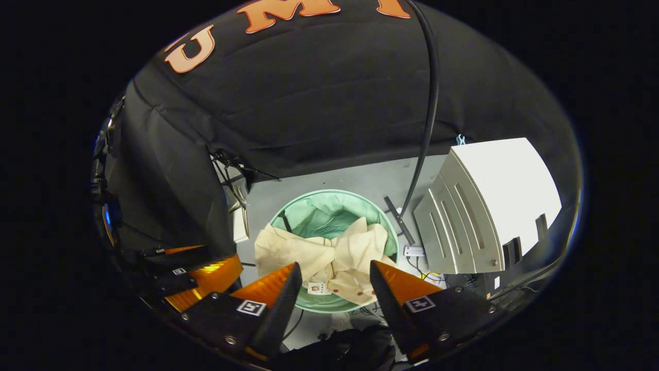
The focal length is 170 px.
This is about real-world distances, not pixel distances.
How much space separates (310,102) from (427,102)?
62.5 centimetres

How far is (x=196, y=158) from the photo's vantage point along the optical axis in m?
0.709

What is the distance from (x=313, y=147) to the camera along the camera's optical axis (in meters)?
0.930

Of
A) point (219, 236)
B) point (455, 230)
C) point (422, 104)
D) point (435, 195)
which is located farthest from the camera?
point (219, 236)

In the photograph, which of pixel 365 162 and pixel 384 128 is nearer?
pixel 384 128

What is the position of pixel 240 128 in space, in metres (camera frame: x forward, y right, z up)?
(0.739, -0.499, 0.383)

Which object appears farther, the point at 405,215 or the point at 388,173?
the point at 388,173

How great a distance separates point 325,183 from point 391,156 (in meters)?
0.489

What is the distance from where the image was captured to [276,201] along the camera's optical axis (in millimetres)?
1081

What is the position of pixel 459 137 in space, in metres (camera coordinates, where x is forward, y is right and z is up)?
(0.839, 0.912, 0.422)

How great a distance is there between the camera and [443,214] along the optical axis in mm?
506

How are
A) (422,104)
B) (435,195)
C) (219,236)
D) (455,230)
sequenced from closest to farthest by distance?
(455,230) → (435,195) → (422,104) → (219,236)

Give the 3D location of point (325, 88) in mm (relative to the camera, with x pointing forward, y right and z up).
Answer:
(609, -25, 516)

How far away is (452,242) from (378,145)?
74.0 cm

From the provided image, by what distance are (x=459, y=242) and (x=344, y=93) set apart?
836mm

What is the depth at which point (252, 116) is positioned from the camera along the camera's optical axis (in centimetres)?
69.3

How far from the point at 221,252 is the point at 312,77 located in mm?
1216

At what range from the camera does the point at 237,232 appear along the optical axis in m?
0.969

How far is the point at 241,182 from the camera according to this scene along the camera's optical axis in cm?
117.2

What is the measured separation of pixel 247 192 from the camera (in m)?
1.171

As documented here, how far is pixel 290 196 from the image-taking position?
1.079m

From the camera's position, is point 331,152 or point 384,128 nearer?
point 384,128

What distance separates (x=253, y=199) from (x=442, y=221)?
118.9cm
